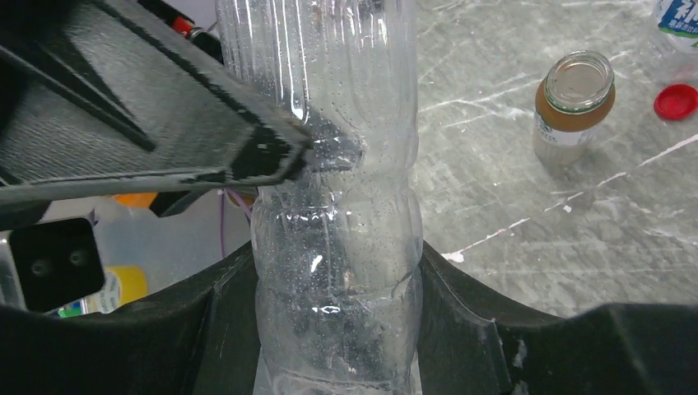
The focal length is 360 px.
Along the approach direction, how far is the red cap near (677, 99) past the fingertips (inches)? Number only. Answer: 8.2
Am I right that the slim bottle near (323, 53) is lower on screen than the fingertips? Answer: no
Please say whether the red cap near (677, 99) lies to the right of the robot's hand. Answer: yes
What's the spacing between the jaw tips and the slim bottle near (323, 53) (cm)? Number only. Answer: 7.9
